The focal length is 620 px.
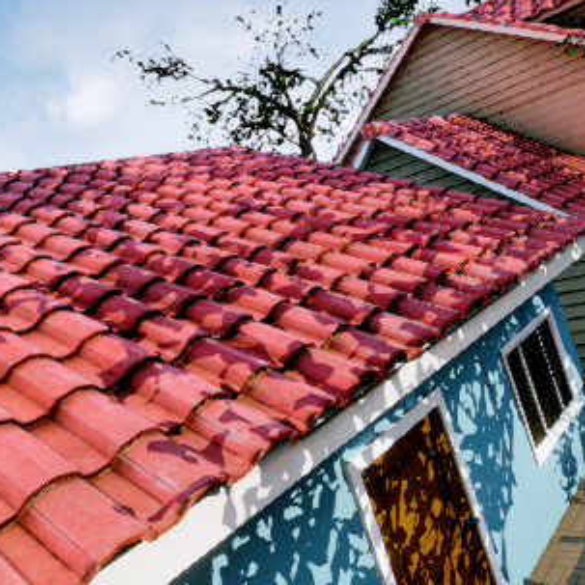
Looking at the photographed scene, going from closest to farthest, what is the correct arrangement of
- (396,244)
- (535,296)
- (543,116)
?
(396,244), (535,296), (543,116)

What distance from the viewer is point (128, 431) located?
3.20 m

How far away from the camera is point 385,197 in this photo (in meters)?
9.39

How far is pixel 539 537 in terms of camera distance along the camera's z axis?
24.5 feet

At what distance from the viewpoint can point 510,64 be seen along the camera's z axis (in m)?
16.7

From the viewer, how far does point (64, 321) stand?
426cm

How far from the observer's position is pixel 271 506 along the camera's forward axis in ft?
14.1

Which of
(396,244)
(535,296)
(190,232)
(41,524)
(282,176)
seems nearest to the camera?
(41,524)

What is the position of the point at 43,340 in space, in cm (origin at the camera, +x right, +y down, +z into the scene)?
(-176, 34, 413)

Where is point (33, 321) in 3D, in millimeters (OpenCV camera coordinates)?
(-1899, 214, 4275)

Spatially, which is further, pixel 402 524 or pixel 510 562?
pixel 510 562

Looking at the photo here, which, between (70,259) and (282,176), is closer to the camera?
(70,259)

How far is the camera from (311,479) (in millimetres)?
4688

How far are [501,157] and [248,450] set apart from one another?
12139mm

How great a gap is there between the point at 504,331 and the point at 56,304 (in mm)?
5523

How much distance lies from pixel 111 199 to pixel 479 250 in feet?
14.1

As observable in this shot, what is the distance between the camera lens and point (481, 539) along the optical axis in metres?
6.41

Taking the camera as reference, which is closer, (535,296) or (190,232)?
(190,232)

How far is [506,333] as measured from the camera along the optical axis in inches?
316

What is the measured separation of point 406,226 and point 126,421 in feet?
18.2

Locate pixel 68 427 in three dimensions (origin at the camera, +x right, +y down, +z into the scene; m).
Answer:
(-1.24, 0.75, 3.29)

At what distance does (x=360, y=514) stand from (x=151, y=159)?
729 cm

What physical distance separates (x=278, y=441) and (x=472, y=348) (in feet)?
13.1
